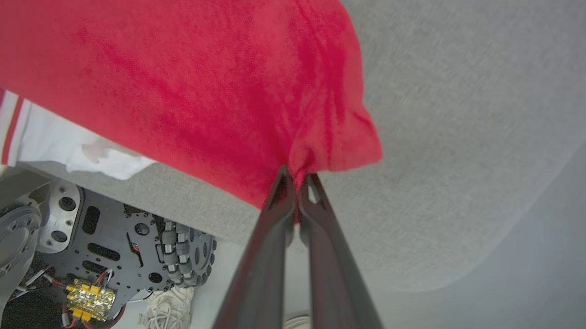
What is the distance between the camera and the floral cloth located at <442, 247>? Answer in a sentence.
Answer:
I can't see the floral cloth here.
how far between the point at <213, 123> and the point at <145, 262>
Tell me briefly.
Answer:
Close to 15.7 inches.
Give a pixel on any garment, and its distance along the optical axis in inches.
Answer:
<169, 65>, 6.2 inches
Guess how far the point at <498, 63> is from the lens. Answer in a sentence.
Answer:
That's 6.4 inches.
